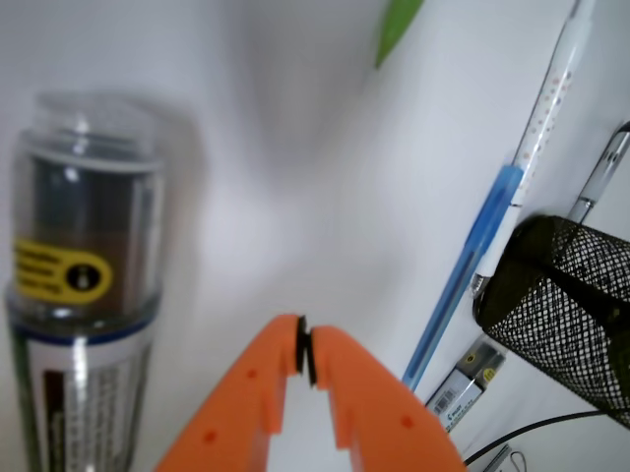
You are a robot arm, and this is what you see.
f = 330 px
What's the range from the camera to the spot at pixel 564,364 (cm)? 18.3
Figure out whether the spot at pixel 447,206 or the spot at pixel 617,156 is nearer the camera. spot at pixel 447,206
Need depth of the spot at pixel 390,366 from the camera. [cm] 17.2
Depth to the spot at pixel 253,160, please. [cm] 8.0
